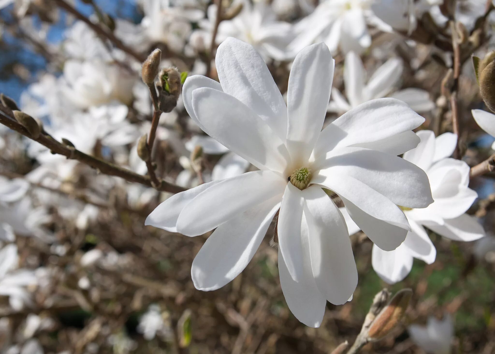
The distance from the camera to the dried brown bud casing at (390, 315) comes out to 240 millimeters.
The distance between the lens and the white magnolia flower at (306, 169) is 221 millimeters.
From the lens, the magnolia petal at (308, 99) is about 215 millimeters away.
The actual distance between the magnolia petal at (308, 99) and the dried brown bud casing at (390, 315) is close to 100 millimeters.
The Euclidean distance from the point at (260, 97) to the white magnolia flower at (306, 169) measures 33 millimeters.
From where the picture was taken, the point at (260, 97) is about 216 millimeters away.
The point at (339, 133) has a depth from the camera of 214 millimeters.
